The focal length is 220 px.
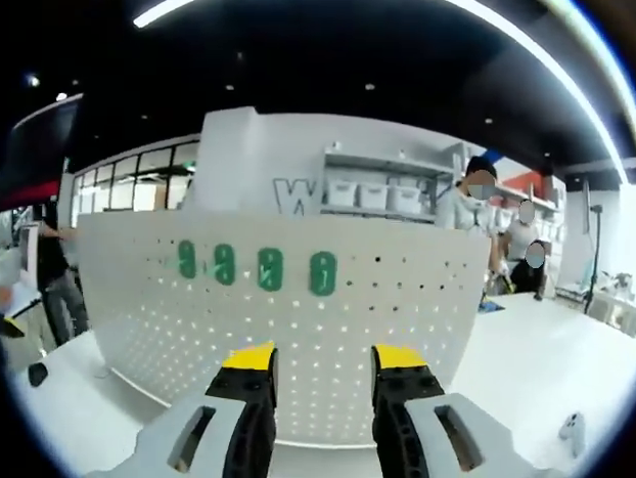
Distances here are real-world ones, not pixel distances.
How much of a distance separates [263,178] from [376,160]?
1.45 meters

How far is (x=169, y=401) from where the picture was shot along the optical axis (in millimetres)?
251

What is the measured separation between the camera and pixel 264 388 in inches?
2.56

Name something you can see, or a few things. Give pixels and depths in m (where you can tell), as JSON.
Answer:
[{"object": "white mounting plate", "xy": [402, 331], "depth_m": 0.210}, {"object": "plain white table", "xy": [525, 372]}]

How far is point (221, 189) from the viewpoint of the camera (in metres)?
2.50

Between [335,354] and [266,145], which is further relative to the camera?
[266,145]

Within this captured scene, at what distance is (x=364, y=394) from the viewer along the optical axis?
0.725 ft

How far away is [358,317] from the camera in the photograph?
8.32 inches

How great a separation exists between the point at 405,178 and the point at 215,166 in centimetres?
247.3

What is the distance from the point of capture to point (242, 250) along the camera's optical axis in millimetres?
212

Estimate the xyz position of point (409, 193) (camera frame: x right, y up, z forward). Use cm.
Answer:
(92.6, 46.4, 203.5)

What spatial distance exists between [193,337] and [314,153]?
2.72 m

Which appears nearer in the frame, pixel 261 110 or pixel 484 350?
pixel 484 350

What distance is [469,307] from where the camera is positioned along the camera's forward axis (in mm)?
204

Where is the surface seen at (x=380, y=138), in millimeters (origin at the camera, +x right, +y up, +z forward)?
(824, 1339, 2579)

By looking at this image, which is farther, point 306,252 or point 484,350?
point 484,350

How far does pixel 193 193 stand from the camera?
7.857ft

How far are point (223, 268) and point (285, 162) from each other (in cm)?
268.6
